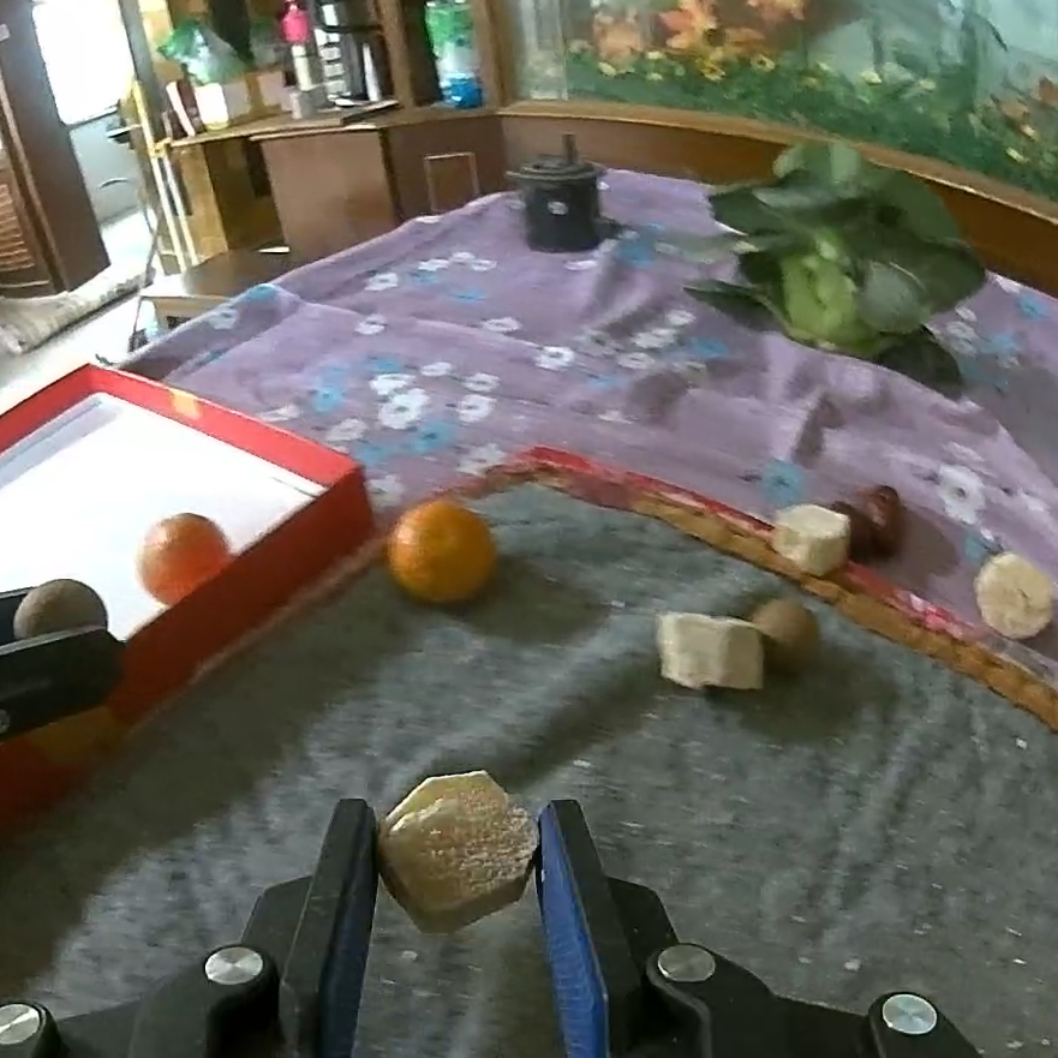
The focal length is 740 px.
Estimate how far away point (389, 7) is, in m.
1.15
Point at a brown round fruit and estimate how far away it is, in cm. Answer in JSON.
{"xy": [59, 604], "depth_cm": 15.0}
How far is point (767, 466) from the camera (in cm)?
27.4
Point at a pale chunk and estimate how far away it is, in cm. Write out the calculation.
Location: (459, 848)
Endpoints: (398, 900), (513, 803)
Size in pixels = √((513 - 398)² + (900 - 803)²) = 150 px
Actual size ≈ 2.4 cm
Distance from the camera = focal length × actual size / size in pixels = 740 × 2.4 / 150 = 11.8 cm
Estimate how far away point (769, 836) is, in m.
0.18
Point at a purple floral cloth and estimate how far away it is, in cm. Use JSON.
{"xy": [438, 350], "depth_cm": 38.6}
